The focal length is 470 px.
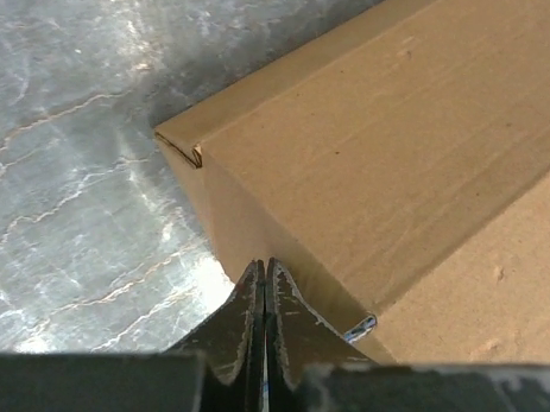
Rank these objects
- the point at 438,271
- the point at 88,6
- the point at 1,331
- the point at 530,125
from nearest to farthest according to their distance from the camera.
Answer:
the point at 438,271
the point at 530,125
the point at 88,6
the point at 1,331

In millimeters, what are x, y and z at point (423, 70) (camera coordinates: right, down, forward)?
(58, -53, 181)

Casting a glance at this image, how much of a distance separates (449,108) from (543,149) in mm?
34

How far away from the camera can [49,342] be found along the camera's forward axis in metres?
0.23

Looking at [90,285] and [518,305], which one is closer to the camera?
[518,305]

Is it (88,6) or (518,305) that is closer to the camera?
(518,305)

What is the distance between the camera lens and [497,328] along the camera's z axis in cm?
12.9

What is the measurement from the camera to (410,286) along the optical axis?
126 millimetres

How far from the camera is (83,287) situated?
0.23 m

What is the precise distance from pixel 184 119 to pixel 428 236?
118 mm

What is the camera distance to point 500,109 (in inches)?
6.47

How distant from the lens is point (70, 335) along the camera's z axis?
23.1 cm

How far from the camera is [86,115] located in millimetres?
195

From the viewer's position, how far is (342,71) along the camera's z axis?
0.18 meters

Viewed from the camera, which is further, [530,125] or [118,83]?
[118,83]

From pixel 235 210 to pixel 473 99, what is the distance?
9.5 cm

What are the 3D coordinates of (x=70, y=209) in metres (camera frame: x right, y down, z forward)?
(-0.091, 0.002, 0.207)

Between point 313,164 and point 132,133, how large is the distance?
9.5 centimetres

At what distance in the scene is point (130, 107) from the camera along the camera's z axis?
0.666 feet

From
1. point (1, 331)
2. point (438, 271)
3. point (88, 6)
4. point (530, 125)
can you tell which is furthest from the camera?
point (1, 331)

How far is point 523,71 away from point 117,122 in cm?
16.6

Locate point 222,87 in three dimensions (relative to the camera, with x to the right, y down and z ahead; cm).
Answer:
(-2.5, -5.7, 22.3)

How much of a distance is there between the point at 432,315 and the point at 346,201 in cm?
4.2
